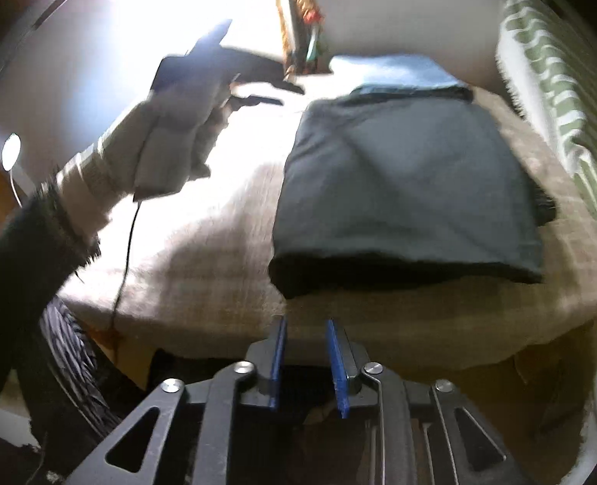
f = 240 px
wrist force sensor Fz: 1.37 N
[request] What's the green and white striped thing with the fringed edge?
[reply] A fringed textile, likely a throw or blanket
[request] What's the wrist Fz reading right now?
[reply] 1.37 N
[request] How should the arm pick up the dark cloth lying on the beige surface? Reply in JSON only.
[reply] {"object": "dark cloth", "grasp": "pinch a loose edge or corner", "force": "light to moderate", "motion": "lift slowly", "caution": "keep clear of the person's hand and the cable"}
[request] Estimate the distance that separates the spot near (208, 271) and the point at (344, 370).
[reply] About 17.5 centimeters
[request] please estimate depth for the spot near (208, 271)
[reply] About 21.7 centimeters
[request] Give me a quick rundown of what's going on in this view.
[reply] The gripper's two jaws point at a padded surface covered in beige woven fabric, with a dark piece of cloth lying on it. On the left, a person's arm reaches in with a dark device trailing a cable. Bright light washes out the upper left.
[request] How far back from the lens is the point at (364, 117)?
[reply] About 26.3 centimeters
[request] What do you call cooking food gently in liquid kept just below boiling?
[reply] Simmering
